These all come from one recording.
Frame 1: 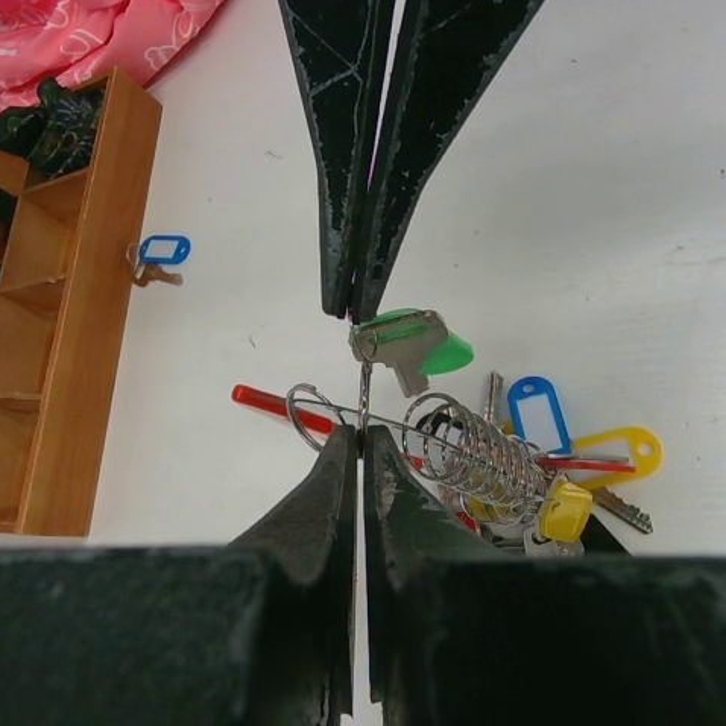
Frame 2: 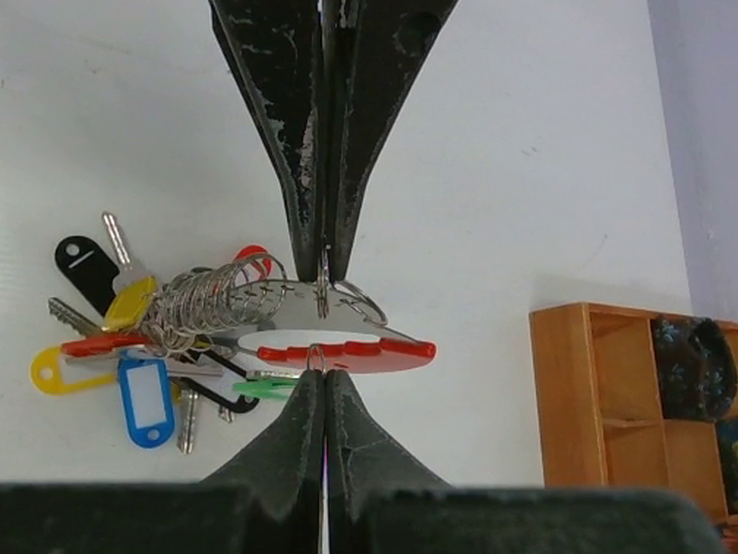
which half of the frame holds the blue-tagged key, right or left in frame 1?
Right.

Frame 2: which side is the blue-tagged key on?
Left.

